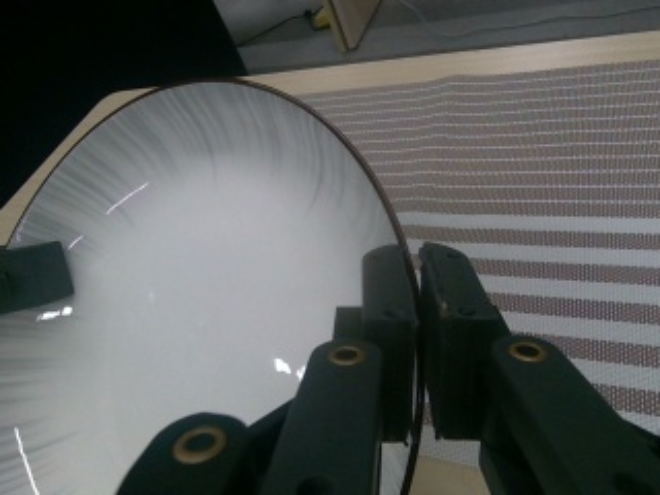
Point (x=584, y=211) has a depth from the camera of 262 mm.
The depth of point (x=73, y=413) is 186 mm.
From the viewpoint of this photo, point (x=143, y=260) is 191 mm away.
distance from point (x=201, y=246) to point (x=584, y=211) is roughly 222 mm
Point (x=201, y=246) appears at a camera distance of 184 mm.
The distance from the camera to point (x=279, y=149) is 167 mm.
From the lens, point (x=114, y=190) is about 189 mm away.
